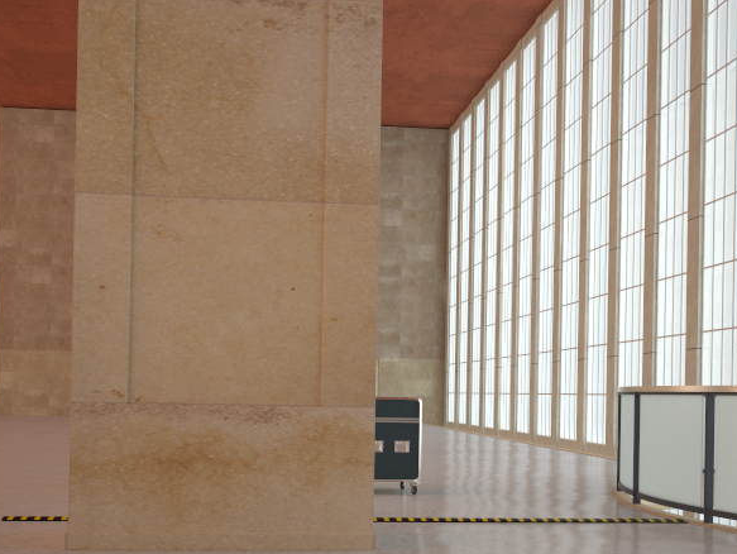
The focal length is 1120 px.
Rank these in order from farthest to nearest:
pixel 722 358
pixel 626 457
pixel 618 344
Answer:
pixel 618 344, pixel 722 358, pixel 626 457

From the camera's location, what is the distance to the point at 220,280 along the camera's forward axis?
11.3m

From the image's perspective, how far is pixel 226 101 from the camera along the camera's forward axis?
11509mm

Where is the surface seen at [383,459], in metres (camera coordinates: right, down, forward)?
(0.24, 2.87, 17.42)

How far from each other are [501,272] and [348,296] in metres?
41.6

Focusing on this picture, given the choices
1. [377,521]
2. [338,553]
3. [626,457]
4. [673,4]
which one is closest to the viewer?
[338,553]

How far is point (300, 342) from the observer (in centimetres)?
1134

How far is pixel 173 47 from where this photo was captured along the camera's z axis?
11.5m

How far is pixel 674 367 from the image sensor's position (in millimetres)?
31236

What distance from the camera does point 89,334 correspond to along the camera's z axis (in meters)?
11.1

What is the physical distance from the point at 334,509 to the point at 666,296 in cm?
2283

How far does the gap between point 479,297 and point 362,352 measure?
153ft

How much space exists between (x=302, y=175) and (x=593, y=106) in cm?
2995

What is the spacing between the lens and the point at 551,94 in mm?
45473

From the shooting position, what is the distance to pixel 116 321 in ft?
36.5

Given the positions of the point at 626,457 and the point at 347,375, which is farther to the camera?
the point at 626,457

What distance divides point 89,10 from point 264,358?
384 centimetres

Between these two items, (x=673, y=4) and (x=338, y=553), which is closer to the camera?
(x=338, y=553)

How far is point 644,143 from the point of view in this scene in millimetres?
34634

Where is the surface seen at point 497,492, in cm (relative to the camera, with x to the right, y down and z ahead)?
(212, 354, 1811)

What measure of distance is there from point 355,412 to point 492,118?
46.3 meters

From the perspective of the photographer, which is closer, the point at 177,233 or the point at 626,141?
the point at 177,233

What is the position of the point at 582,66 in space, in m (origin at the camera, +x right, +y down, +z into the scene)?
(7.78, -7.61, 41.50)
